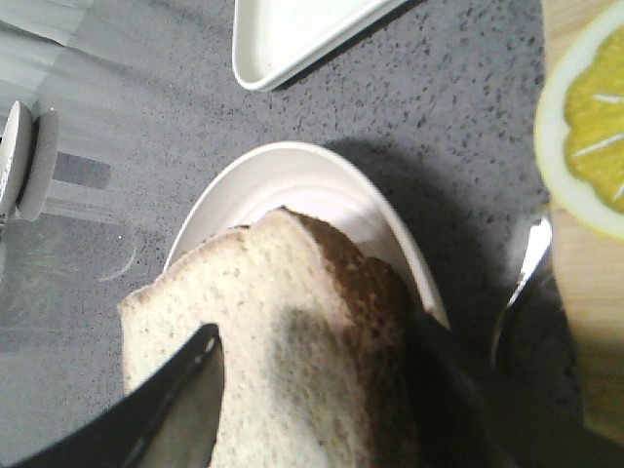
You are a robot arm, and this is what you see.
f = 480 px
tool tip to the thick pale bread slice	0.011m
